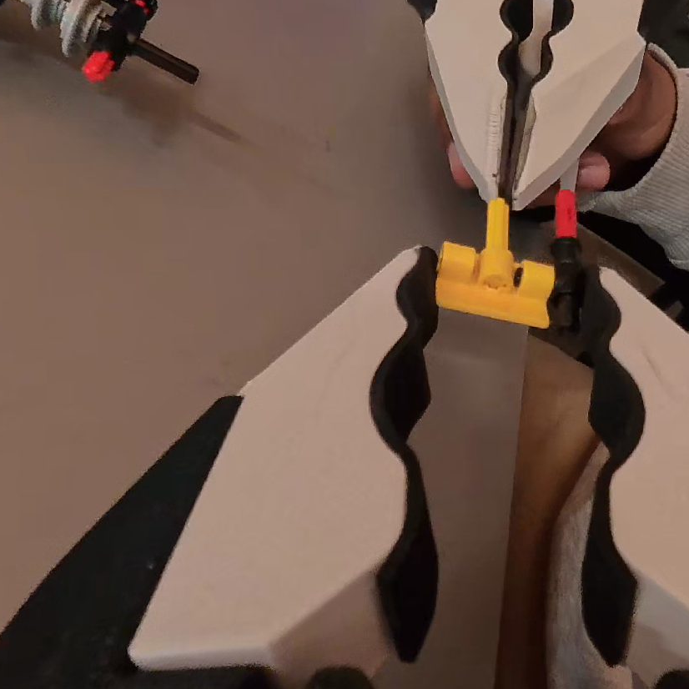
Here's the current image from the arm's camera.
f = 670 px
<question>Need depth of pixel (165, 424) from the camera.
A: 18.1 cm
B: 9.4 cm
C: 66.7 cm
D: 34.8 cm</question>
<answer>A</answer>
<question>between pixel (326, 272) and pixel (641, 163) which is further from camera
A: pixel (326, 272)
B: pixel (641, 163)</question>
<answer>B</answer>
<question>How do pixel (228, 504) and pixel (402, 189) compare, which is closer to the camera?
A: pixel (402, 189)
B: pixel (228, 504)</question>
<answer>B</answer>
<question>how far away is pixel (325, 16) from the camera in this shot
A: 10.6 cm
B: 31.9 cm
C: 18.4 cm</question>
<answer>B</answer>
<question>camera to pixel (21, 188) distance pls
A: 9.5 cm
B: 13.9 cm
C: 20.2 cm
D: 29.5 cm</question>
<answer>C</answer>
